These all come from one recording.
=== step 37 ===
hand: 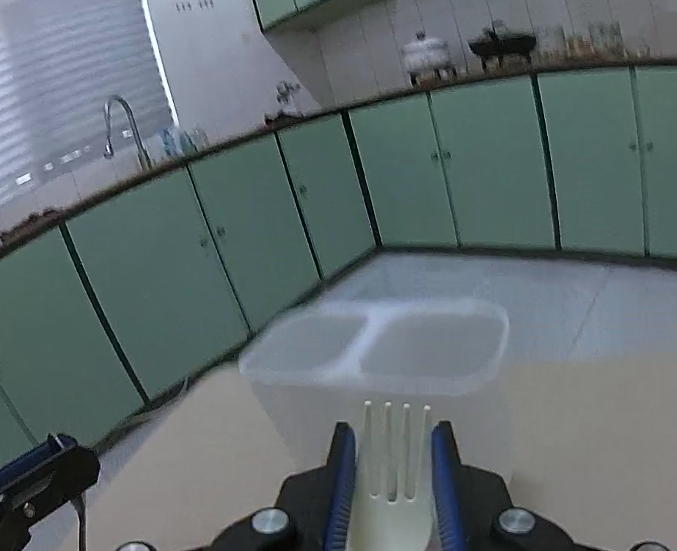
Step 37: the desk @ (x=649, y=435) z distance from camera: 249 millimetres
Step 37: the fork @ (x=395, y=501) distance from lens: 113 millimetres
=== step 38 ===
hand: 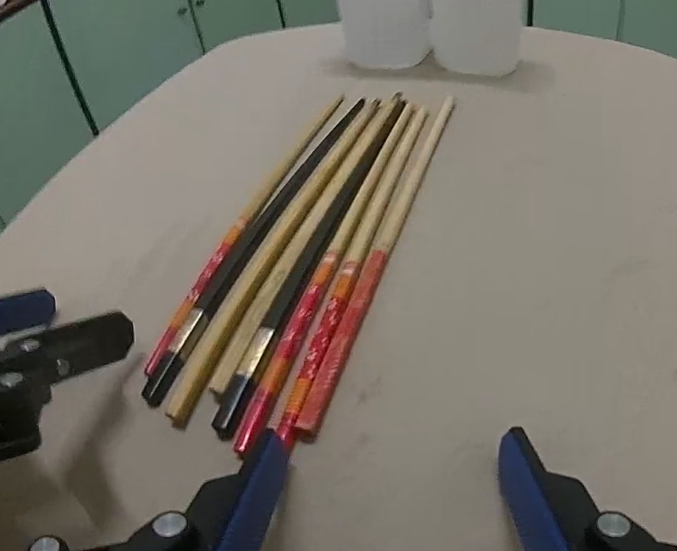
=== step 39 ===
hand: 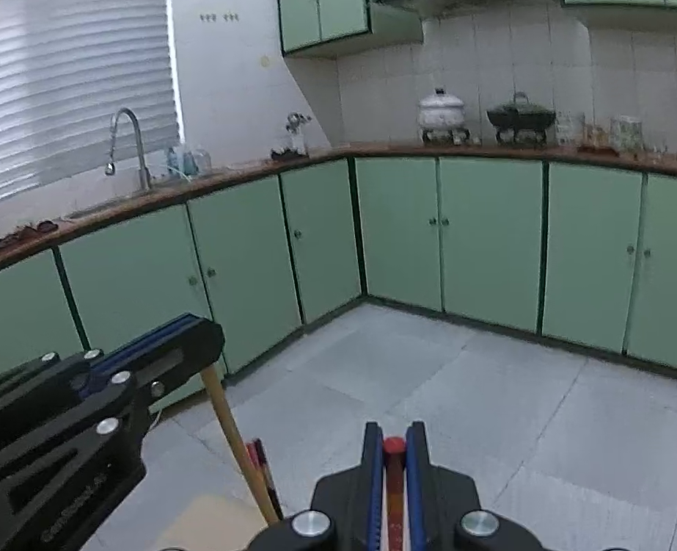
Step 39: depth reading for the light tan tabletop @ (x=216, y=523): 484 millimetres
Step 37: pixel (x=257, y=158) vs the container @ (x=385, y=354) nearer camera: the container @ (x=385, y=354)
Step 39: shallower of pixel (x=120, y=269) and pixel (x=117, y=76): pixel (x=120, y=269)
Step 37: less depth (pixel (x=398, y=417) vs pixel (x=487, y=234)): pixel (x=398, y=417)
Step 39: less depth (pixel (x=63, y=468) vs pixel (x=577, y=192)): pixel (x=63, y=468)
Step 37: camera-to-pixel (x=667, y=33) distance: 1335 millimetres
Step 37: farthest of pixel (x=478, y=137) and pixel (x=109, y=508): pixel (x=478, y=137)
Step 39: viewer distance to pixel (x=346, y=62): 2577 millimetres
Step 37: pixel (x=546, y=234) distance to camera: 1664 millimetres
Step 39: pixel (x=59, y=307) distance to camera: 1253 millimetres
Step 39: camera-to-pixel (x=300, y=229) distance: 1945 millimetres
